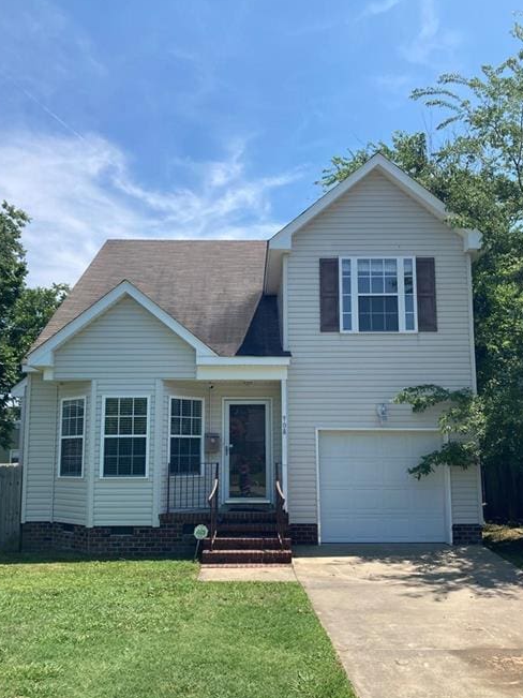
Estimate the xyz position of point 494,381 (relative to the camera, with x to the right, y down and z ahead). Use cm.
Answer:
(435, 61, 1027)

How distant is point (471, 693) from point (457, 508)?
668 cm

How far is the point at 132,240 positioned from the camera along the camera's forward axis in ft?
48.3

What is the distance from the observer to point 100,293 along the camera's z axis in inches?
502

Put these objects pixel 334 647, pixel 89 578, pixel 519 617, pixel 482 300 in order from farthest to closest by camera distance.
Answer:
pixel 482 300
pixel 89 578
pixel 519 617
pixel 334 647

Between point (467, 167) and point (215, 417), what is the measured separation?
7947 millimetres

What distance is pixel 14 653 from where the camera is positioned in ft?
15.7

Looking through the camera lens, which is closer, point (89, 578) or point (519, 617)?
point (519, 617)

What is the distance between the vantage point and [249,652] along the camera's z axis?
190 inches

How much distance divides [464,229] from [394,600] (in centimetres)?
731

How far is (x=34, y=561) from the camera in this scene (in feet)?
30.6

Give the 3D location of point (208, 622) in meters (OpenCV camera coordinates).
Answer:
(-0.57, 2.92, 5.69)

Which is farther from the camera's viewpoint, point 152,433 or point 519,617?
point 152,433

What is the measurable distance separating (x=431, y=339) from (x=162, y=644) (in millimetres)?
7890

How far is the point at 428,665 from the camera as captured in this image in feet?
15.5

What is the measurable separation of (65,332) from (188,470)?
11.5 feet

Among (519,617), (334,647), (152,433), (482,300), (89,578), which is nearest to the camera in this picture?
(334,647)

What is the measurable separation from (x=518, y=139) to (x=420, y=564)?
856 centimetres

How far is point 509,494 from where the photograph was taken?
44.5 feet

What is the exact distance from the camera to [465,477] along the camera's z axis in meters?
10.6

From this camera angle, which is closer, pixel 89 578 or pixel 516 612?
pixel 516 612

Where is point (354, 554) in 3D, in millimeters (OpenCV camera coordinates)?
(1640, 3649, 9552)

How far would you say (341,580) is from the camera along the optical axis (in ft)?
25.7
